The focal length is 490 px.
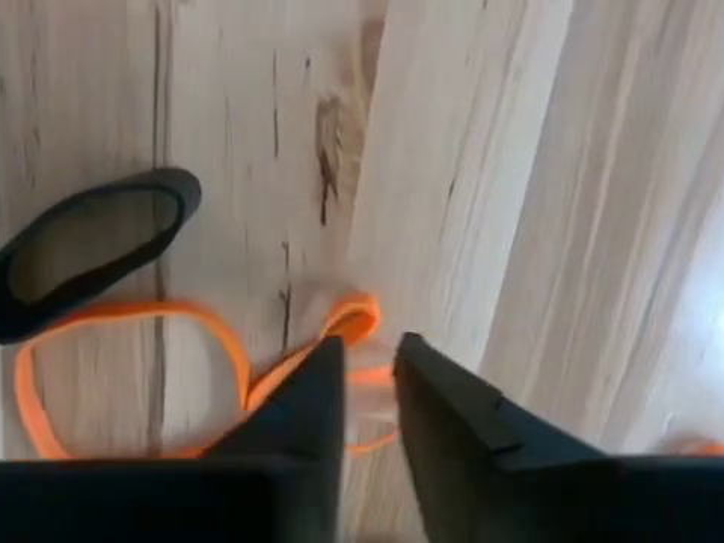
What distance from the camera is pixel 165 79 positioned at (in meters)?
0.11

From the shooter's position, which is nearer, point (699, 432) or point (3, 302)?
point (3, 302)

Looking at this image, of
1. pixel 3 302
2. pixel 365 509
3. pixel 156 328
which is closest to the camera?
pixel 3 302

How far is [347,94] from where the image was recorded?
0.12 metres

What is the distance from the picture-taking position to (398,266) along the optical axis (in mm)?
130

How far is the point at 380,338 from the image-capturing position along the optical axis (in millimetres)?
135

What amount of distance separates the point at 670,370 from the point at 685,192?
5.2 cm

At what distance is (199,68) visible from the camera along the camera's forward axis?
4.34 inches

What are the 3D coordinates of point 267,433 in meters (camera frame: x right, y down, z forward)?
(-0.012, 0.021, 0.061)

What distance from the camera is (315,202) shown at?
0.12 meters

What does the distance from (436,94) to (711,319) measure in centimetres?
10.3

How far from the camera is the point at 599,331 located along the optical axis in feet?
0.47

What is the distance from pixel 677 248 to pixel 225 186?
122 millimetres

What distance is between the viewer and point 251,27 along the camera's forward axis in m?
0.11

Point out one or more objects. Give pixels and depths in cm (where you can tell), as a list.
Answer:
- table (592, 181): 13.0 cm
- black band (79, 257)

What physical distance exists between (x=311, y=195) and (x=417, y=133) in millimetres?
30

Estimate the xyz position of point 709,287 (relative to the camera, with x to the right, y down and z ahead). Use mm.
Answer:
(97, 4, 144)

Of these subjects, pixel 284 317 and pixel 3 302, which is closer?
pixel 3 302
